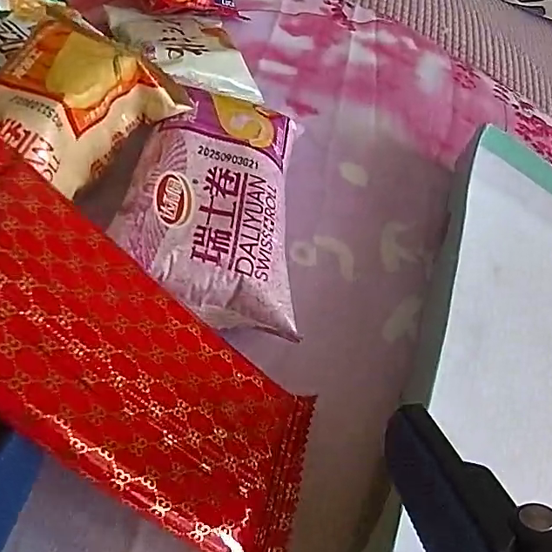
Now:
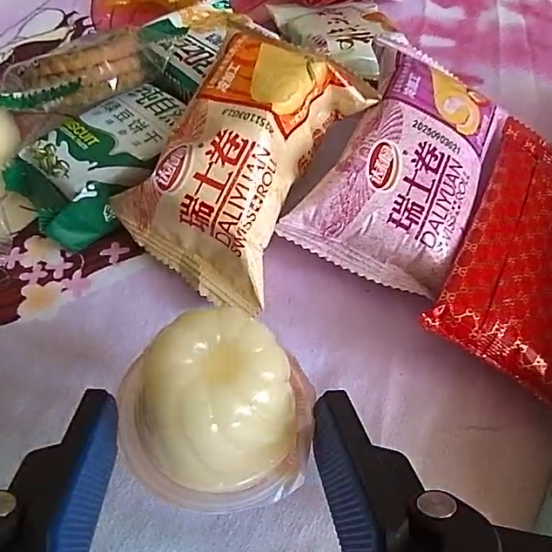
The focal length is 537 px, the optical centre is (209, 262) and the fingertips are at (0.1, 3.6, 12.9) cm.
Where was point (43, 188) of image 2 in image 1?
out of view
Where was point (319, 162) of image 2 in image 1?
[116, 170]
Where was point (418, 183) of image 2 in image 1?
[218, 209]
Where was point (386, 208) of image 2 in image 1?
[186, 243]
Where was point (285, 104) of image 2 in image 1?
[79, 96]
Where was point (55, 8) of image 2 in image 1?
out of view
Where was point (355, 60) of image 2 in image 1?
[180, 70]
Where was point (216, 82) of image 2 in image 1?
[14, 67]
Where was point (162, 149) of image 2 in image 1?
out of view
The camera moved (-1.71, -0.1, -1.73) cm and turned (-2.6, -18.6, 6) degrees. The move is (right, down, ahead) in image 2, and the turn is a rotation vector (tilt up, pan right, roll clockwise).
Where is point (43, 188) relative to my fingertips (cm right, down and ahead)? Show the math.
Match in image 1: out of view, so can't triangulate
Depth ~ 18.9 cm
Right of the camera ~ -6.1 cm
Down from the camera ~ -2.7 cm
Offset = (right, down, depth) - fingertips = (-6.1, -2.7, 18.9) - (0.1, 3.6, 12.9) = (-6.2, -6.3, 6.0) cm
If I closed now, would that point be between the fingertips? no
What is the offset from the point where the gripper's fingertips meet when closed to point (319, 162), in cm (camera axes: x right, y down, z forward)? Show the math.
Match in image 1: (116, 170)
Lens distortion: too large to triangulate
Depth ~ 17.9 cm
Right of the camera = (x - centre x) * depth / focal length = (319 - 209) * 17.9 / 537 = 3.7 cm
Down from the camera = (y - centre y) * depth / focal length = (162 - 262) * 17.9 / 537 = -3.3 cm
Offset = (right, down, depth) - fingertips = (3.7, -3.3, 17.9) - (0.1, 3.6, 12.9) = (3.6, -6.9, 5.0) cm
If I closed now, would that point be between the fingertips? no
